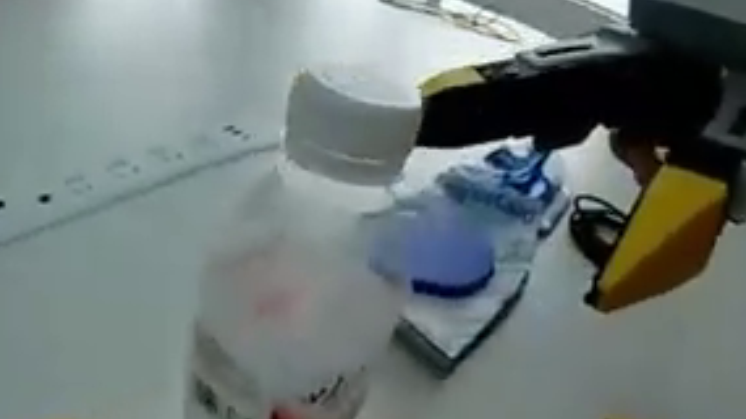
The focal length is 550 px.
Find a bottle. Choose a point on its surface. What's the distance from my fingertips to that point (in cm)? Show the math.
Where the fingertips would meet: at (342, 401), depth ≈ 12.4 cm
Bottle: at (299, 291), depth ≈ 13.5 cm
Forward = object depth - fingertip depth = 13.5 - 12.4 = 1.1 cm
Right of the fingertips ≈ -1.1 cm
Down from the fingertips ≈ -2.5 cm
Total distance = √(forward² + right² + down²) = √(1.1² + (-1.1)² + (-2.5)²) = 2.9 cm
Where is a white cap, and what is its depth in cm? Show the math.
Pixel: (352, 116)
Edges: (285, 113), (414, 135)
Size in the image = √((414 - 285)² + (135 - 113)²) = 131 px
Actual size ≈ 3.1 cm
Depth = focal length × actual size / size in the image = 550 × 3.1 / 131 = 13.0 cm
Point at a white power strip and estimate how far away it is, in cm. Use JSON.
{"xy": [3, 218], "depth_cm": 30.3}
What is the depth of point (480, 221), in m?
0.448
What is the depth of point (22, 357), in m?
0.225
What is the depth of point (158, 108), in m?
0.501
